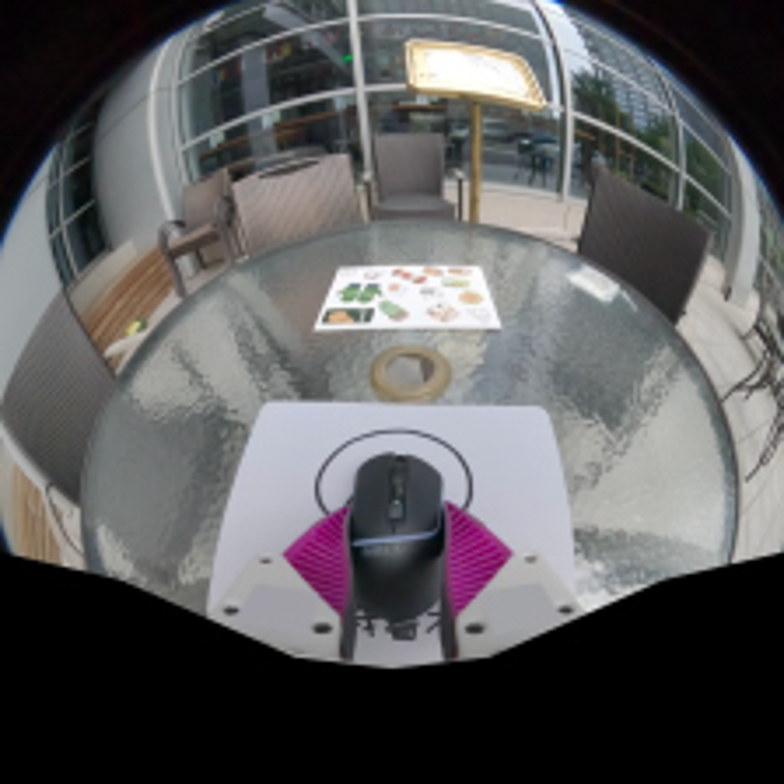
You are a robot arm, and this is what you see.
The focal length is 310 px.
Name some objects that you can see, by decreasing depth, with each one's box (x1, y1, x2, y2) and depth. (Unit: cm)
1. brown wicker chair: [158, 168, 238, 298]; 198.2 cm
2. brown wicker chair: [374, 133, 462, 220]; 181.4 cm
3. brown wicker chair: [234, 154, 364, 256]; 99.8 cm
4. white sheet with pictures: [315, 266, 500, 332]; 39.0 cm
5. beige ring: [371, 346, 452, 402]; 27.4 cm
6. white board: [206, 402, 574, 665]; 23.8 cm

